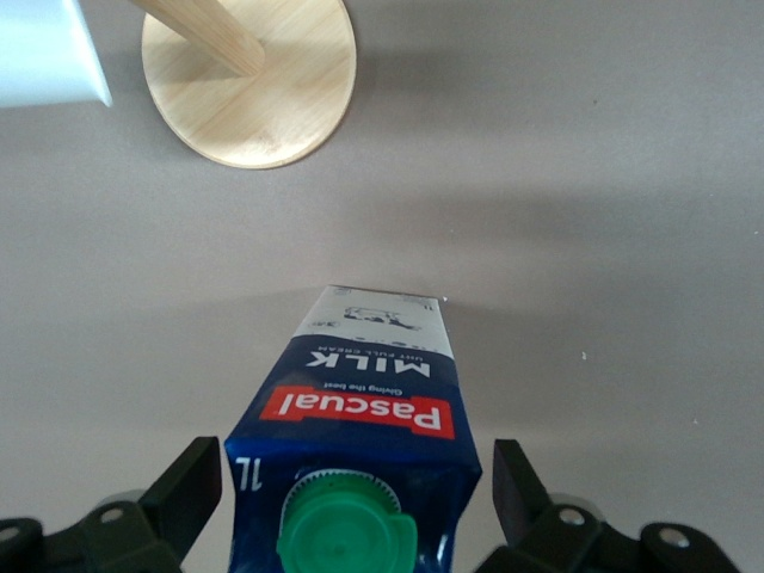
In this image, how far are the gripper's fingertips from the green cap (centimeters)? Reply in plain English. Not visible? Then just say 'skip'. My estimate: 5.0 centimeters.
